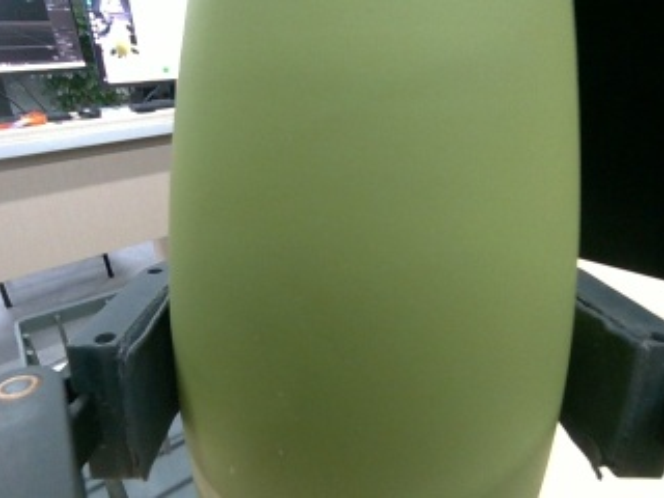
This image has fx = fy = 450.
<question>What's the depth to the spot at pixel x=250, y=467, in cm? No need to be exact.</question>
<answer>I'd say 7 cm.</answer>
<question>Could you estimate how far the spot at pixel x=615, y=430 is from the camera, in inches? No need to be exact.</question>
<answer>The spot at pixel x=615, y=430 sits about 3 in away.</answer>
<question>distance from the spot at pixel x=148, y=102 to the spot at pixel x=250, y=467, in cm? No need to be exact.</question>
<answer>approx 181 cm</answer>
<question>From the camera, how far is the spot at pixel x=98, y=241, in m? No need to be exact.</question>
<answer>The depth is 1.45 m.</answer>
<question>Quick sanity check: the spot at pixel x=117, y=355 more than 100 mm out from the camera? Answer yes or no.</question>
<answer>No</answer>
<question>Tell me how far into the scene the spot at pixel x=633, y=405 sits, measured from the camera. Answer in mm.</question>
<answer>Close to 69 mm.</answer>
